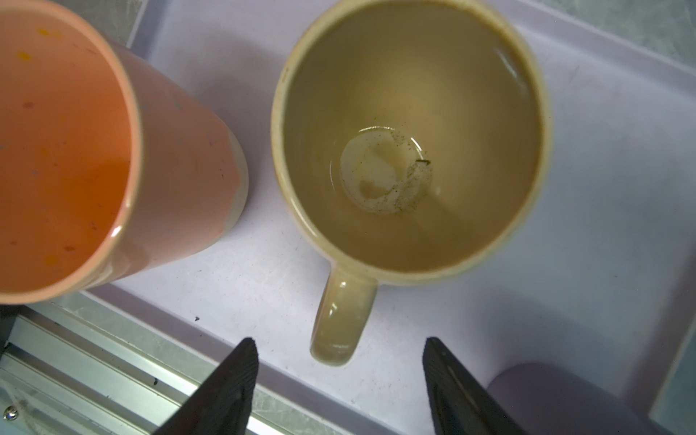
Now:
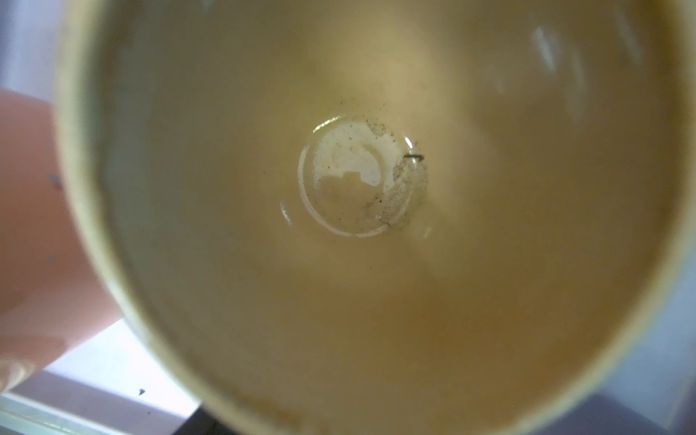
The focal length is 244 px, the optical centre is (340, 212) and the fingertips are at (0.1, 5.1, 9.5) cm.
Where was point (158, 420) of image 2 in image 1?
[208, 341]
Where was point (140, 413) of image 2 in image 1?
[194, 334]
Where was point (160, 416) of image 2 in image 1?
[209, 339]
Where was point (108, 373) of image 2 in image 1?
[174, 300]
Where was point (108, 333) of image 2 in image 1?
[179, 267]
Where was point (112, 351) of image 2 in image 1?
[178, 284]
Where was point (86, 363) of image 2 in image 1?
[159, 290]
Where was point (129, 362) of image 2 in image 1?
[191, 294]
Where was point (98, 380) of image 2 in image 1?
[166, 305]
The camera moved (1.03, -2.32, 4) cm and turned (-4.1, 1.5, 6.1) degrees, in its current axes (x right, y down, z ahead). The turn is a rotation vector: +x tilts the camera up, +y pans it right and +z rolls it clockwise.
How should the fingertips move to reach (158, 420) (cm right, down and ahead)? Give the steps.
Match in image 1: (208, 341)
Lens distortion: small
Corrected for the turn = (208, 341) rotated by (4.1, -1.5, -6.1) degrees = (218, 334)
Shift in y = 334 - 420 = -86 px
Pixels from centre = 334 - 212 = 122 px
Depth = (focal length · move down - pixels from centre · move ahead) / shift = (244 · (-2.32) - 122 · 4) / (-86) = (-566.08 - 488) / (-86) = -1054.08 / (-86) = 12.3 cm
Right of the camera ≈ -9.2 cm
Down from the camera ≈ 9.8 cm
Offset = (right, down, depth) - fingertips = (-9.2, 9.8, 12.3) - (0.1, 5.1, 9.5) = (-9.3, 4.7, 2.8) cm
If I closed now, would that point be between the fingertips? no
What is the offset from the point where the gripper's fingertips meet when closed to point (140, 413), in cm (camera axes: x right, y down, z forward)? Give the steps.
Match in image 1: (194, 334)
Lens distortion: small
Corrected for the turn = (194, 334) rotated by (4.1, -1.5, -6.1) degrees = (203, 329)
Shift in y = 329 - 413 = -84 px
Pixels from centre = 329 - 212 = 117 px
Depth = (focal length · move down - pixels from centre · move ahead) / shift = (244 · (-2.32) - 117 · 4) / (-84) = (-566.08 - 468) / (-84) = -1034.08 / (-84) = 12.3 cm
Right of the camera ≈ -10.1 cm
Down from the camera ≈ 9.5 cm
Offset = (right, down, depth) - fingertips = (-10.1, 9.5, 12.3) - (0.1, 5.1, 9.5) = (-10.2, 4.4, 2.8) cm
If I closed now, would that point be between the fingertips? no
